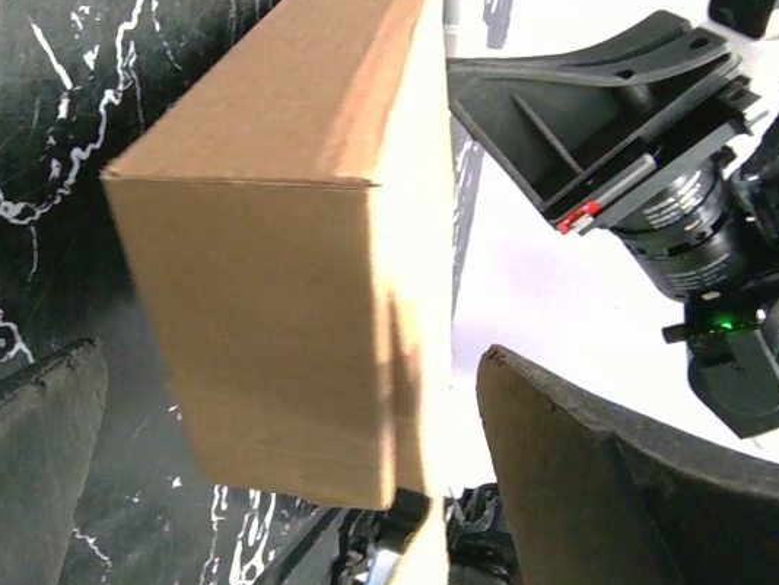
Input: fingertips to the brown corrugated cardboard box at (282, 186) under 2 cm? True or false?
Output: False.
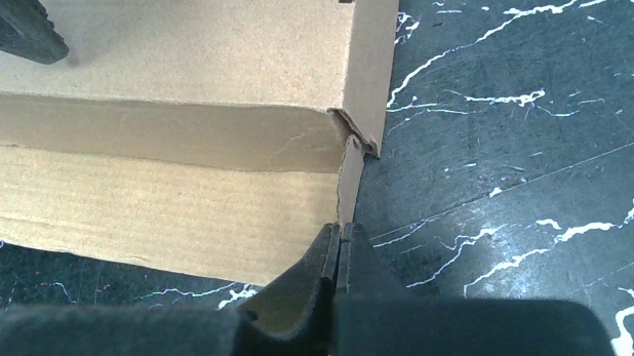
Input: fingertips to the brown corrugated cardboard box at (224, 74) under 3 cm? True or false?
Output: False.
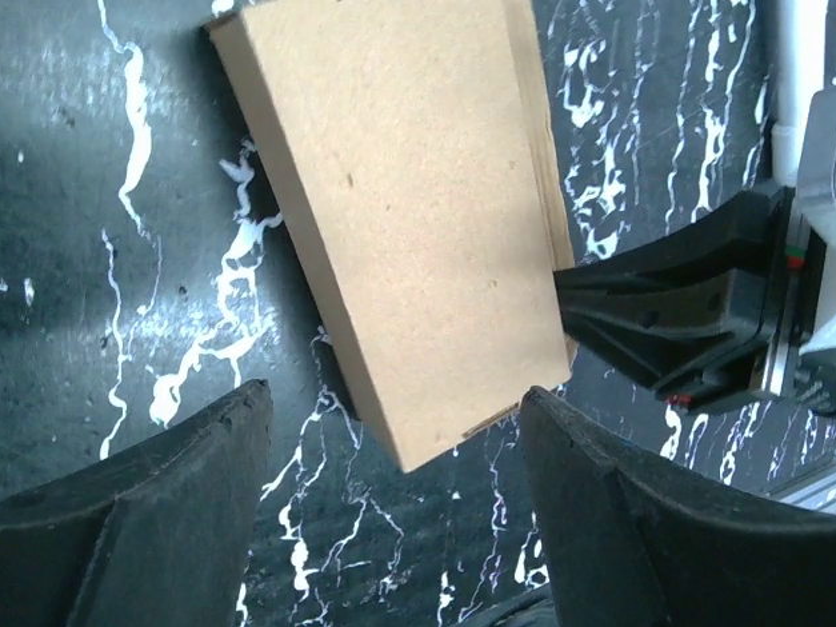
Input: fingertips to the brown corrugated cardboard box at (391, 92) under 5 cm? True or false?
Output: False.
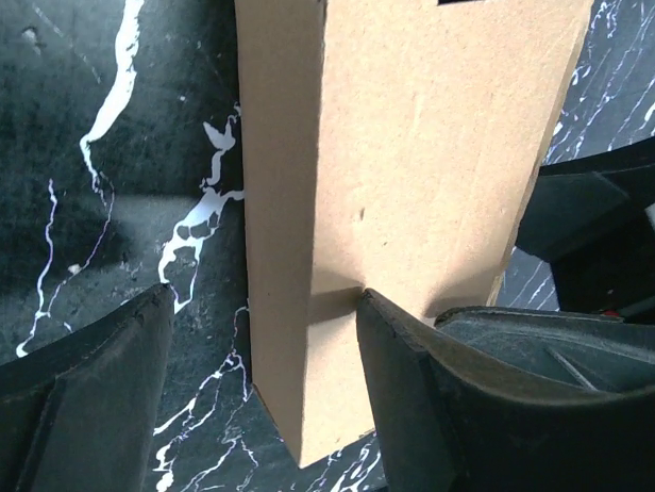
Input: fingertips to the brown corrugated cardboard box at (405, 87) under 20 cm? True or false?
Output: True.
